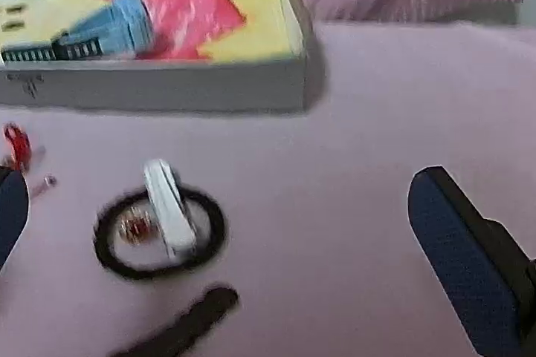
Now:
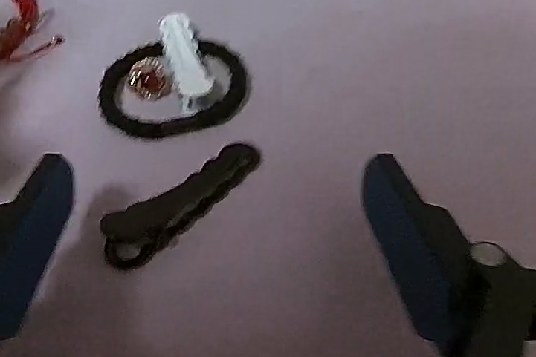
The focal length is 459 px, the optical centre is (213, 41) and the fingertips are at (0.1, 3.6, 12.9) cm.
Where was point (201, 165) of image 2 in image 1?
[188, 308]
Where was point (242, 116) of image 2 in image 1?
[222, 262]
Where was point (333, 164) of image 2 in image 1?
[306, 300]
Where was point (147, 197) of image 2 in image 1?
[143, 335]
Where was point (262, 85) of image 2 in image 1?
[239, 230]
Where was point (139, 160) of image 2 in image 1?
[133, 302]
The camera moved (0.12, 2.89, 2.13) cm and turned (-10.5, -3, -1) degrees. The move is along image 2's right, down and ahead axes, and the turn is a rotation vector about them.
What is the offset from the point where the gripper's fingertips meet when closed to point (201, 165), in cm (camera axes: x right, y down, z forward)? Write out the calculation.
Match in image 1: (188, 308)
Lens distortion: too large to triangulate
Estimated depth ≈ 13.8 cm
Right of the camera ≈ -0.4 cm
Down from the camera ≈ 3.9 cm
From the fingertips = (right, down, depth) - fingertips = (-0.4, 3.9, 13.8) - (0.1, 3.6, 12.9) = (-0.5, 0.3, 0.9) cm
If I closed now, would that point be between the fingertips? maybe
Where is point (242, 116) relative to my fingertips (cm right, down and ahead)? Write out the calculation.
Match in image 1: (222, 262)
Lens distortion: too large to triangulate
Estimated depth ≈ 15.5 cm
Right of the camera = (x - centre x) · depth / focal length = (242 - 213) · 15.5 / 459 = 1.0 cm
Down from the camera = (y - centre y) · depth / focal length = (116 - 41) · 15.5 / 459 = 2.5 cm
From the fingertips = (right, down, depth) - fingertips = (1.0, 2.5, 15.5) - (0.1, 3.6, 12.9) = (0.9, -1.1, 2.6) cm
If I closed now, would that point be between the fingertips? no
